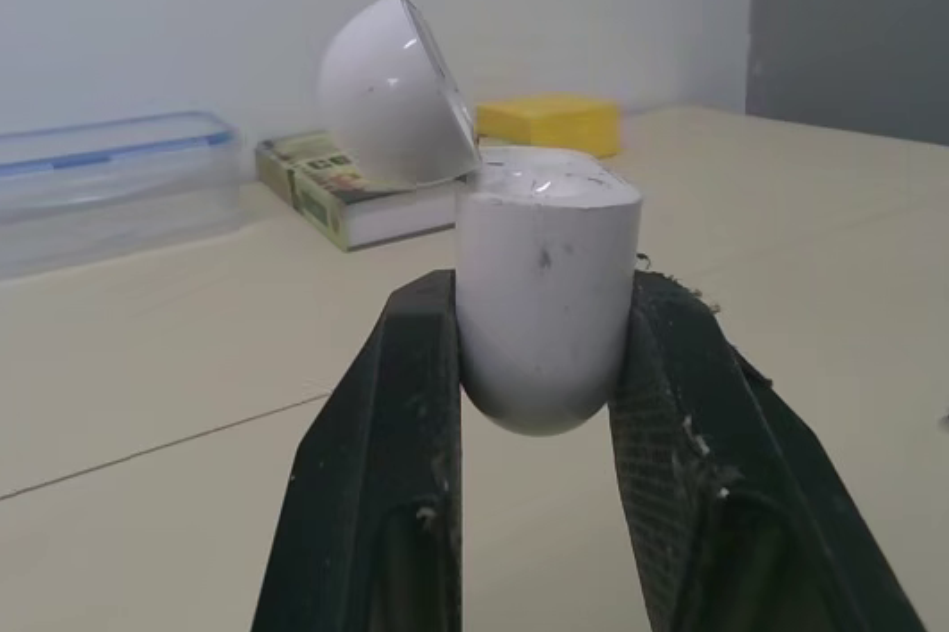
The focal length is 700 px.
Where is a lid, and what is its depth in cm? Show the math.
Location: (395, 113)
Edge pixels: (351, 20), (429, 182)
Span in pixels = √((429 - 351)² + (182 - 20)²) = 180 px
True span ≈ 1.9 cm
Depth = focal length · true span / span in pixels = 700 · 1.9 / 180 = 7.4 cm
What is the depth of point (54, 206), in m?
0.470
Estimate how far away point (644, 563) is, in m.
0.073
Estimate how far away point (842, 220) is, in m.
0.456
